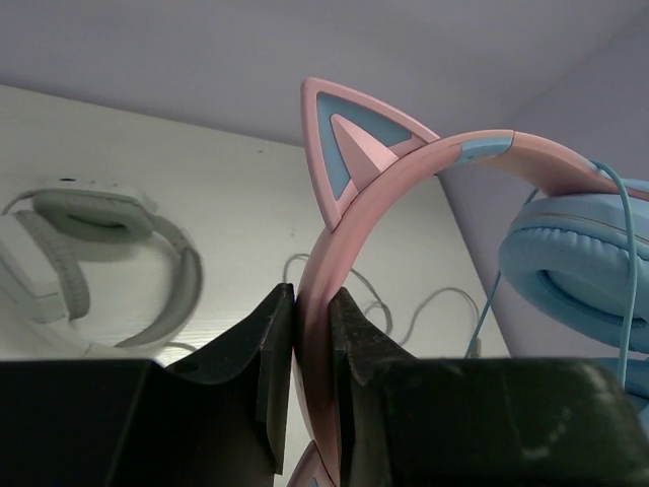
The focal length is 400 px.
1. How far back from the lens is the point at (369, 348)?
~3.4 inches.
2. So how far away from us is the point at (460, 352) in this picture?
~28.6 inches.
3. the depth at the point at (300, 432)?
~19.6 inches.
4. How far is the point at (145, 189) from where the picture was taken?
~21.1 inches.
5. What's the distance to the point at (101, 228) from the camera position?
~17.6 inches.
6. Depth reading at the point at (360, 212)?
~5.3 inches.
